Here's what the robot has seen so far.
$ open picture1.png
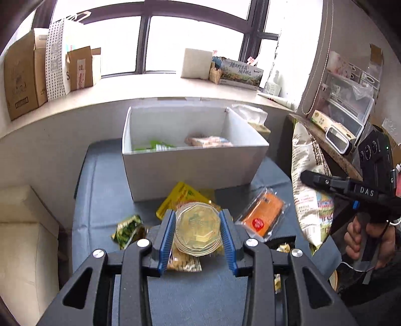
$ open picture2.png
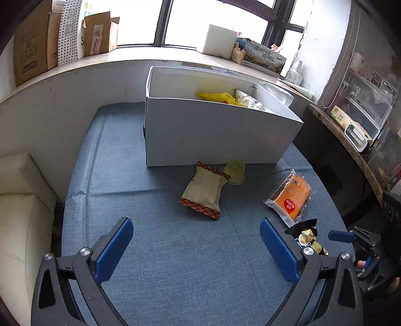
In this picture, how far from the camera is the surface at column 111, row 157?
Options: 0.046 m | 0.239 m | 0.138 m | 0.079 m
0.239 m
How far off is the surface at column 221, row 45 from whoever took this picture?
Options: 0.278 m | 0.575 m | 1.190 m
0.575 m
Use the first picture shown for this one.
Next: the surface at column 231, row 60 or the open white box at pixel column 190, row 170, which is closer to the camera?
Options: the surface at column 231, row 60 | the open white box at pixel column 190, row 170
the open white box at pixel column 190, row 170
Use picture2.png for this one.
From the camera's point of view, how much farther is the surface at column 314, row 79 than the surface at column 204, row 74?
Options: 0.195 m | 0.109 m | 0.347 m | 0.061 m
0.195 m
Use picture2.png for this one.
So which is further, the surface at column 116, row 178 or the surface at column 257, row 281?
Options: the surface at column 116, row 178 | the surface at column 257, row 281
the surface at column 116, row 178
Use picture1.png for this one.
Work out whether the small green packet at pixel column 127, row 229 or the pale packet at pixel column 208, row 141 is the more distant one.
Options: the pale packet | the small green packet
the pale packet
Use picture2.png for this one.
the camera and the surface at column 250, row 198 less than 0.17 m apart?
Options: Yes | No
No
